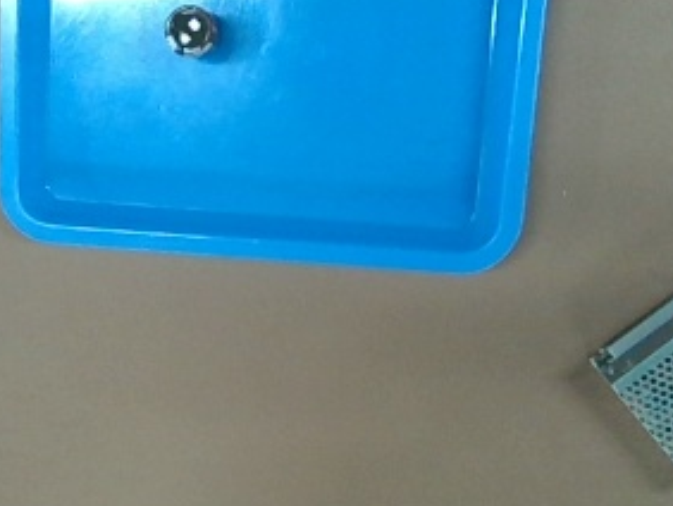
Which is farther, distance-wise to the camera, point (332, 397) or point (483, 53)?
point (332, 397)

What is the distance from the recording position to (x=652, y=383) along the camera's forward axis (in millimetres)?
601

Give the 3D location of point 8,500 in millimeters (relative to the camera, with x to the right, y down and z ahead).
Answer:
(-236, 178, 651)

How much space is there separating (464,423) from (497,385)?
35 millimetres

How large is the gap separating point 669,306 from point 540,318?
81mm

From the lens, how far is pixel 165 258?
24.25 inches

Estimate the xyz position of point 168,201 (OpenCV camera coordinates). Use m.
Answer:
(-0.112, -0.034, 0.606)

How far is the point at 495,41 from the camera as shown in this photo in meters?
0.59

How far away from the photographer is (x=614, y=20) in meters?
0.59

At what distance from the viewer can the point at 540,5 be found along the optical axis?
1.835 ft

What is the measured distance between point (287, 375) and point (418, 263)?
0.12m

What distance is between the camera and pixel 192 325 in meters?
0.63

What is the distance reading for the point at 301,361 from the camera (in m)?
0.63

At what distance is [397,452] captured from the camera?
0.65 meters

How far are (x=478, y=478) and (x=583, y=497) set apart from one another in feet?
0.24

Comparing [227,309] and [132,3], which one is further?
[227,309]

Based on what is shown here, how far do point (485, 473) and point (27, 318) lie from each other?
333mm

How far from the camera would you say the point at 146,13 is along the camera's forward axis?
580 mm

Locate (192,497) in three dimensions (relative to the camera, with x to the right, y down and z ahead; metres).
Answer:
(-0.103, 0.173, 0.653)

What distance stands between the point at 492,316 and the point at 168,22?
0.28 metres
